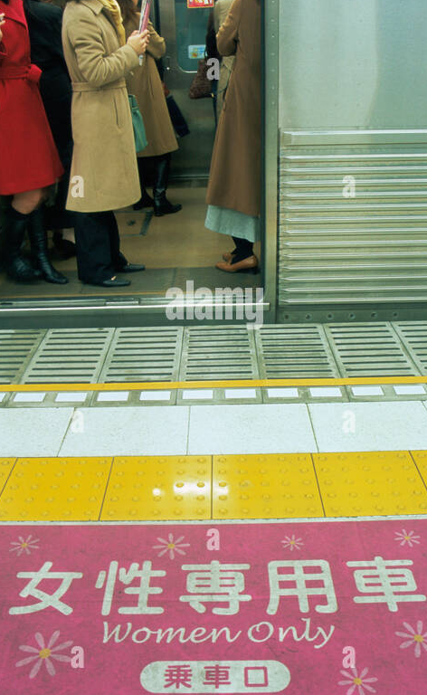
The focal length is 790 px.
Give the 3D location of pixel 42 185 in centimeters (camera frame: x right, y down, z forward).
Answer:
(-109, -104, 503)

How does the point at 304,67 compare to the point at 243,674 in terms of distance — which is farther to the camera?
the point at 304,67

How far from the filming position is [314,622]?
2.51 m

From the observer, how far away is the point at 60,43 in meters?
5.25

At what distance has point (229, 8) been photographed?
15.2ft

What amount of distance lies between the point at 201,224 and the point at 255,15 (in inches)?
89.0

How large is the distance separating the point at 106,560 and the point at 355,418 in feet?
4.72

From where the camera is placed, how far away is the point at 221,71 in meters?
4.91

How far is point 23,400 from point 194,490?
120 cm

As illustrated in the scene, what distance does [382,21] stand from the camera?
4061mm

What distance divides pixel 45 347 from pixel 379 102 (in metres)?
2.28

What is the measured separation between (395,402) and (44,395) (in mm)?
1742

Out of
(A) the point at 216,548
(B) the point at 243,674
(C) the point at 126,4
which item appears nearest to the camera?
(B) the point at 243,674

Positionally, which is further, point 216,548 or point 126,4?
point 126,4

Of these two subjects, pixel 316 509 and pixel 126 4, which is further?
pixel 126 4

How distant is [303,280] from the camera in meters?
4.58

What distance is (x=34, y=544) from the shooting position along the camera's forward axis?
2.90 metres

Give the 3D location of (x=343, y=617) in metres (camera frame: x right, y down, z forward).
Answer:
(0.42, 0.86, 2.52)

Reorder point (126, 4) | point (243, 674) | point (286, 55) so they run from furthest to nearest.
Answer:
point (126, 4)
point (286, 55)
point (243, 674)

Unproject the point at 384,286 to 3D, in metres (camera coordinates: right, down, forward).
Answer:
(1.00, -0.36, 4.60)

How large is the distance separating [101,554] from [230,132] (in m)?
2.81

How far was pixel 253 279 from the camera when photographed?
5.17m

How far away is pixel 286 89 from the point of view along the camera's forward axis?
165 inches
